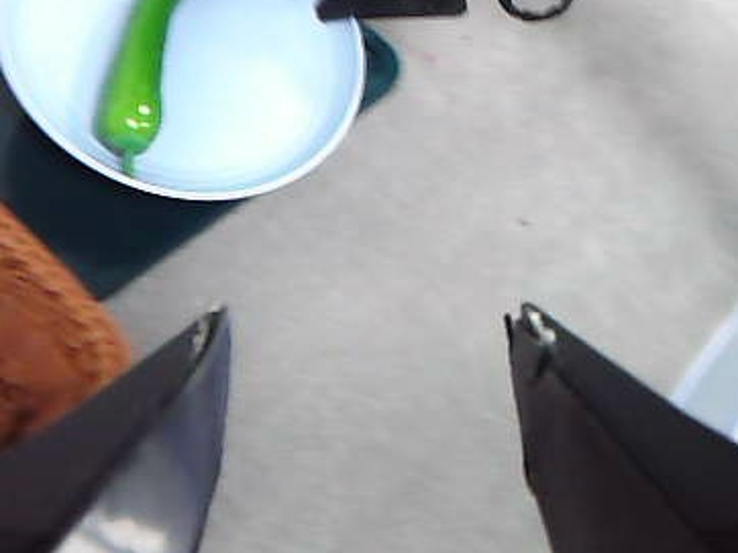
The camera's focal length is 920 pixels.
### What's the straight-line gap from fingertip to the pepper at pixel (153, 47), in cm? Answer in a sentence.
The separation between the fingertips and the pepper at pixel (153, 47) measures 42.9 cm.

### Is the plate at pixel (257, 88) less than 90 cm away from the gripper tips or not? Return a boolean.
true

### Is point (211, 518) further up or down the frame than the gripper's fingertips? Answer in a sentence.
In the frame, point (211, 518) appears further down.

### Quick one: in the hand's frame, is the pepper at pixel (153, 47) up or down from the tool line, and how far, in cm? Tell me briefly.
It's 6.0 cm down in the gripper's frame.

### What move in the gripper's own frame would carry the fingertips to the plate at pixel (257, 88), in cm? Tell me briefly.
Go 7.1 cm left, 9.0 cm down and 42.6 cm forward.

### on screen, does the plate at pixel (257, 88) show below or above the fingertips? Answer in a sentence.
The plate at pixel (257, 88) appears above the fingertips in the 2D image.

